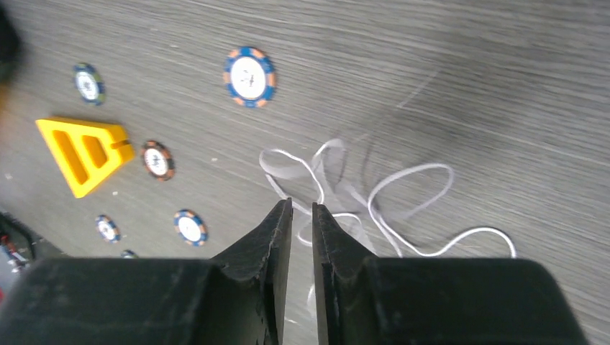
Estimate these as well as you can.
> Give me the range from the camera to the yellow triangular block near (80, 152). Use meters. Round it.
0.32 m, roughly.
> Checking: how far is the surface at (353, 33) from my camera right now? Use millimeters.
Roughly 172 mm.
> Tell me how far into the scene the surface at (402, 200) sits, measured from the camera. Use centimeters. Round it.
The camera is 20 cm from the surface at (402, 200).
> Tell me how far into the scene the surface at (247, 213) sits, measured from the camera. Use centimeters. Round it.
The camera is 27 cm from the surface at (247, 213).
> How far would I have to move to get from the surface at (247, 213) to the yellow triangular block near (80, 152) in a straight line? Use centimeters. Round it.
~20 cm
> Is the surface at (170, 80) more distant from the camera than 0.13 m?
yes
